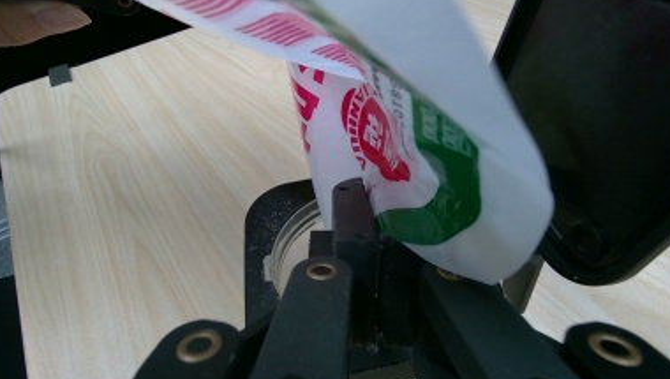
Find the real distance, not the image one, between the surface at x=570, y=228 and the surface at x=267, y=74. Roughly is fine. approx. 33 centimetres
Give me the range from the camera to the surface at x=154, y=245. Roughly is fine. approx. 24 centimetres
How much is the distance from the surface at x=596, y=0 to the surface at x=175, y=108? Roughly is fine. approx. 33 centimetres
Where along the depth axis is the surface at x=596, y=0, counting from the camera? Roughly is fine. approx. 9 centimetres
Distance of the surface at x=175, y=108 from the lens? Roughly is fine. approx. 35 centimetres
